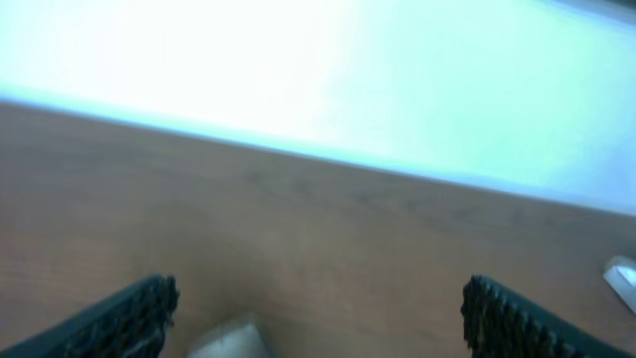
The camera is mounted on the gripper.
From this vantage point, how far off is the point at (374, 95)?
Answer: approx. 574 mm
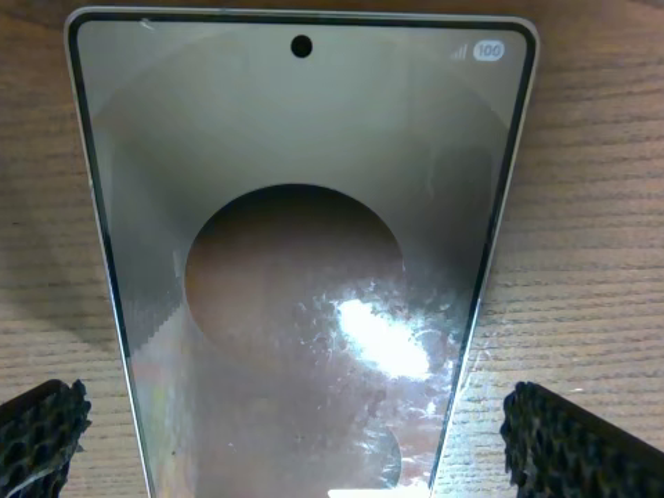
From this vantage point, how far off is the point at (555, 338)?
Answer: approx. 115 mm
